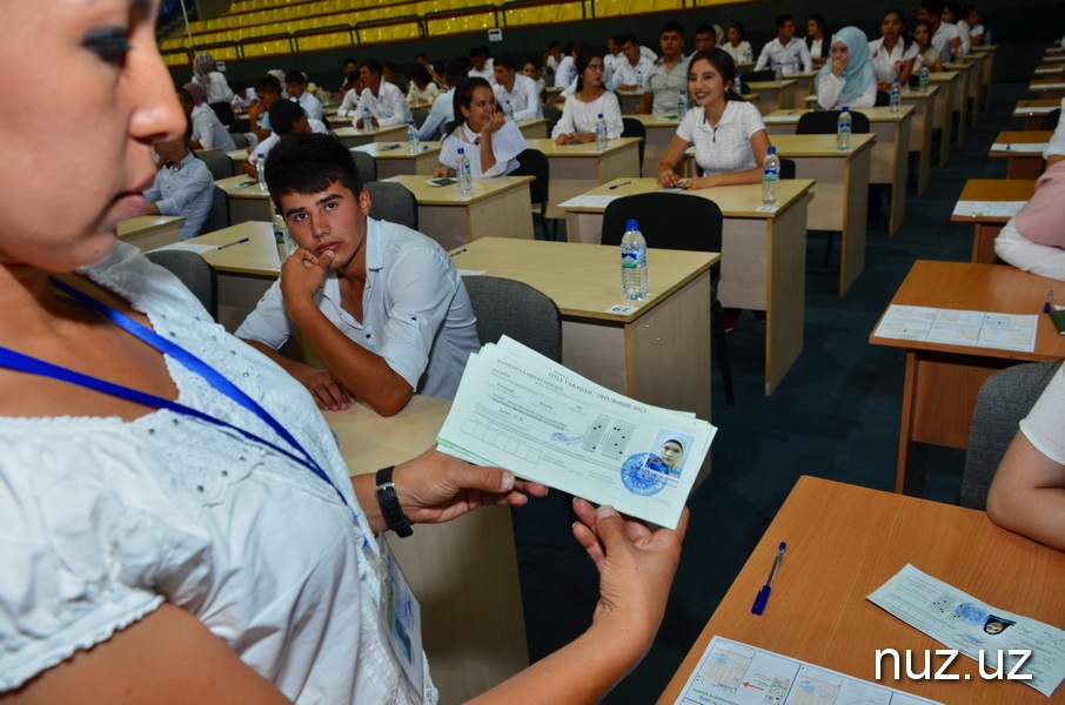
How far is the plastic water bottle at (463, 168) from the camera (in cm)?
420.3
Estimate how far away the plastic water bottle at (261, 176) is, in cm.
521.5
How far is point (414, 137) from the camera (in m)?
5.941
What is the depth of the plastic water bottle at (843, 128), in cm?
441.8
